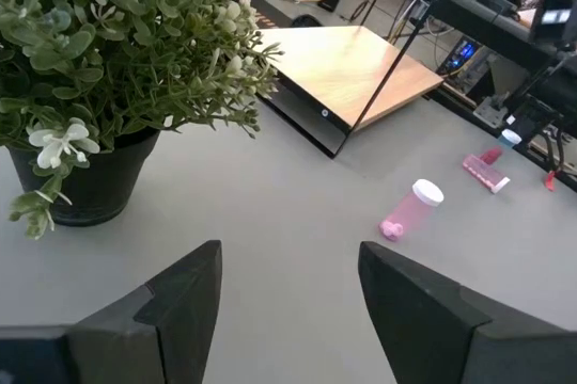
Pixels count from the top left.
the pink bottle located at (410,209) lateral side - right
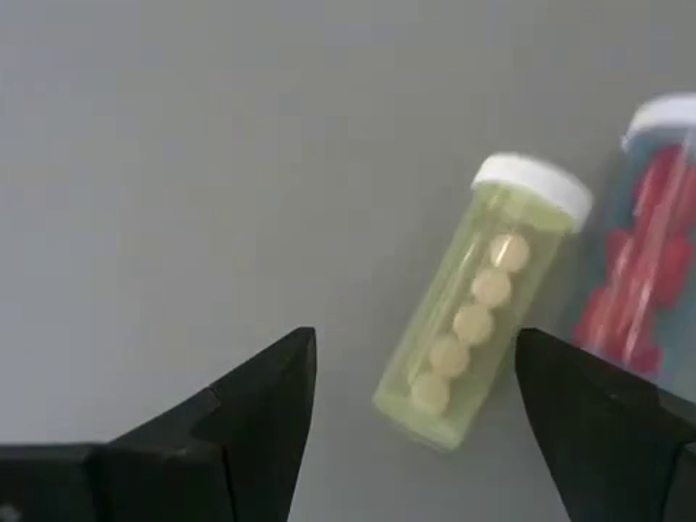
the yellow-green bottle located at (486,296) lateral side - right
